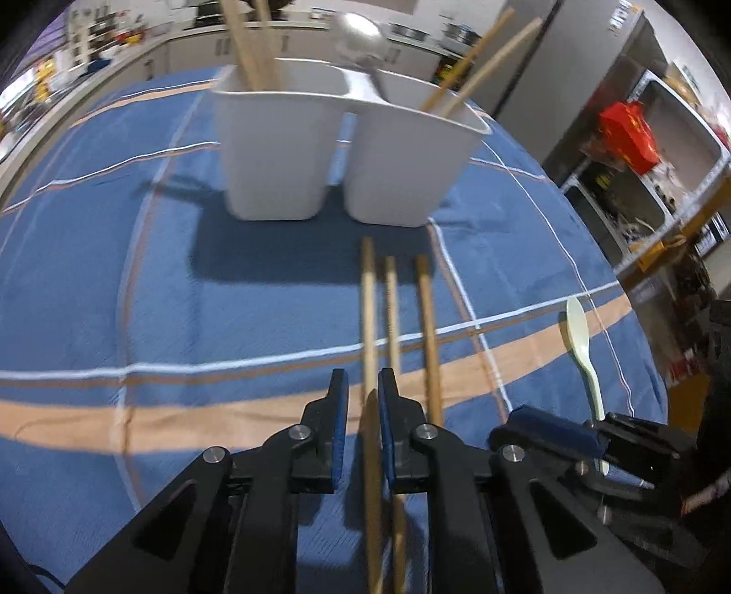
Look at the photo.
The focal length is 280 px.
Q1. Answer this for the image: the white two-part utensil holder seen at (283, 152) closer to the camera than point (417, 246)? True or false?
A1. true

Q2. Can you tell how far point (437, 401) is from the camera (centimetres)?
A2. I'd estimate 14.3 cm.

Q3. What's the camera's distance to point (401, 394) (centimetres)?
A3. Estimated at 14.2 cm.

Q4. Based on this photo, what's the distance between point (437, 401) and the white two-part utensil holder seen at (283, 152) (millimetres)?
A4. They're about 156 mm apart.

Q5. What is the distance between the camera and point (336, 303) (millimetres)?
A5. About 159 mm from the camera.

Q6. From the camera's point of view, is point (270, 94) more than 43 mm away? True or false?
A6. true

